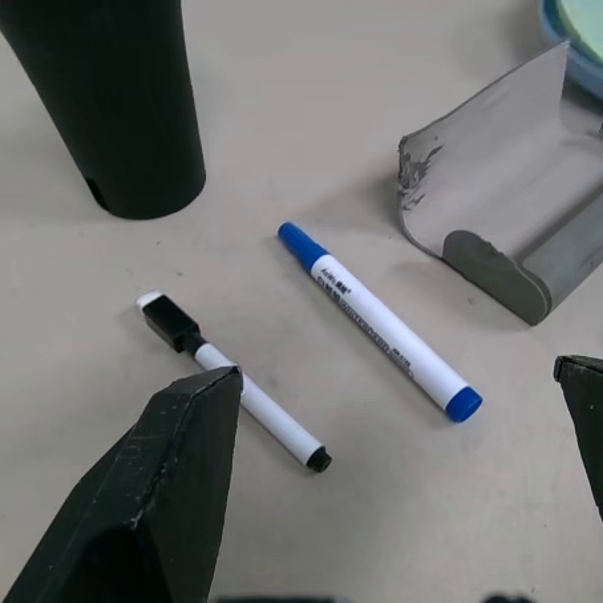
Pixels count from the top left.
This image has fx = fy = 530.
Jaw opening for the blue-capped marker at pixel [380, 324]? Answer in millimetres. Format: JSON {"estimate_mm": 13}
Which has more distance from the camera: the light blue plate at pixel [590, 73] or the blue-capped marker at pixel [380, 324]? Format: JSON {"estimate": "light blue plate"}
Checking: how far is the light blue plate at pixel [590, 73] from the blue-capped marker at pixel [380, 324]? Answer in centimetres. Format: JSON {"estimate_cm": 23}
